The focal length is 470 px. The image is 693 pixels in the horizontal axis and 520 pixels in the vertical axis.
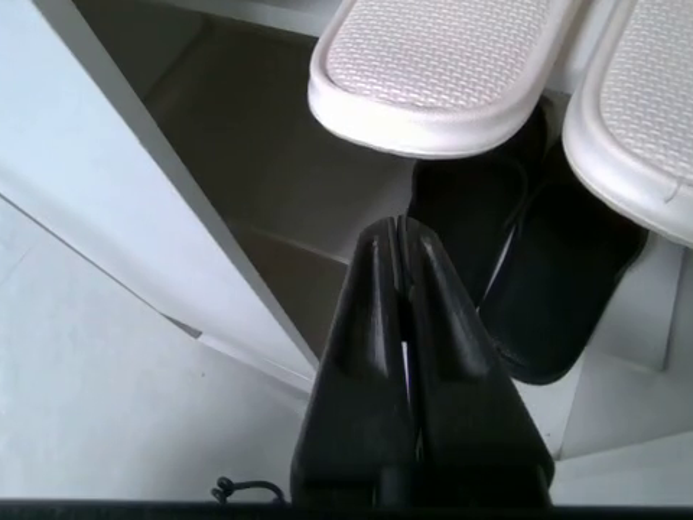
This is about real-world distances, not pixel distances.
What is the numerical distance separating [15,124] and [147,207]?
0.250 ft

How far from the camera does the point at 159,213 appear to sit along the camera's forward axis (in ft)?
0.894

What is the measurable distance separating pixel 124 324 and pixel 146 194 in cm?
68.8

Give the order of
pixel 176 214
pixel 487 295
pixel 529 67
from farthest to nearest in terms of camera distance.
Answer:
pixel 487 295 > pixel 176 214 > pixel 529 67

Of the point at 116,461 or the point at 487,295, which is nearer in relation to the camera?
the point at 487,295

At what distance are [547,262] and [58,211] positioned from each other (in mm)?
388

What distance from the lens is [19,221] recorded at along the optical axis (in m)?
1.002

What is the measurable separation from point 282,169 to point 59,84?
275 mm

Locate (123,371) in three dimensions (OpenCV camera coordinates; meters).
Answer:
(-0.381, 0.190, 0.825)

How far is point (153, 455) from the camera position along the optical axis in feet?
2.487

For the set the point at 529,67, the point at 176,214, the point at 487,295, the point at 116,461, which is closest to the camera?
the point at 529,67

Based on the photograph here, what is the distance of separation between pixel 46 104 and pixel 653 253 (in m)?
0.402

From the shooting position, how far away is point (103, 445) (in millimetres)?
778

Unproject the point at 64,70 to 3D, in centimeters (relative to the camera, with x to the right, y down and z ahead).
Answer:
(-10.4, -7.0, 17.7)

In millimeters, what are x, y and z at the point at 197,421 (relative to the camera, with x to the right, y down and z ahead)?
(-239, 257, 769)

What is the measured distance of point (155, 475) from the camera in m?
0.744

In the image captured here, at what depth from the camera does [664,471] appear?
24.0cm

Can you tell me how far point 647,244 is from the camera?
36.0 centimetres

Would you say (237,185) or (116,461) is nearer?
(237,185)

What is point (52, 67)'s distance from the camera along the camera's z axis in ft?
0.591

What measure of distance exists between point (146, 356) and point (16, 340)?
26.4 cm

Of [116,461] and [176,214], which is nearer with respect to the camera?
[176,214]

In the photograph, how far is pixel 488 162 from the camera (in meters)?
0.385
